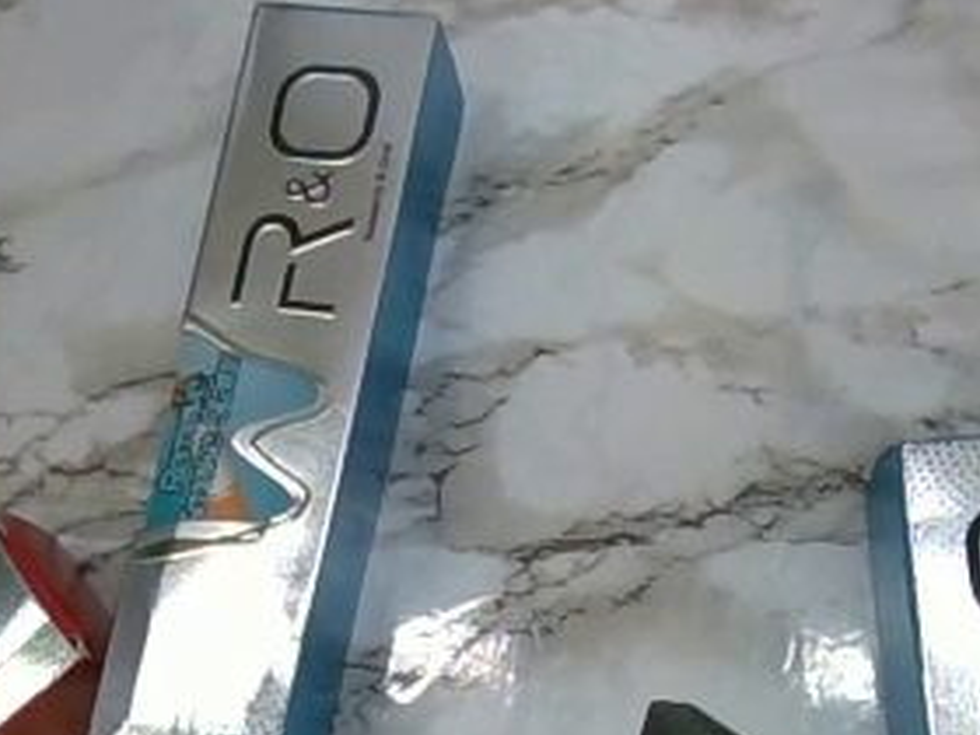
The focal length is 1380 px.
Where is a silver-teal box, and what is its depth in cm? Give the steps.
Location: (222, 677)
Edge pixels: (178, 371), (397, 418)
Size in the image = √((397 - 178)² + (418 - 371)²) = 224 px
Physical size ≈ 5.3 cm
Distance from the camera = focal length · physical size / size in the image = 1380 · 5.3 / 224 = 32.7 cm
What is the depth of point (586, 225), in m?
0.343
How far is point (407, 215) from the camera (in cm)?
32.1
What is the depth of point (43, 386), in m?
0.374
